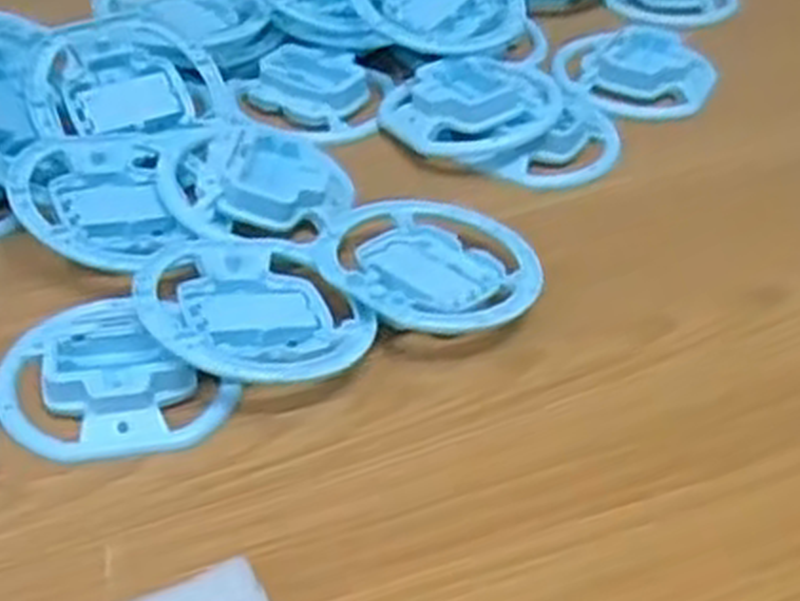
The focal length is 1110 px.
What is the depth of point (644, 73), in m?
0.675
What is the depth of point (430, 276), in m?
0.512
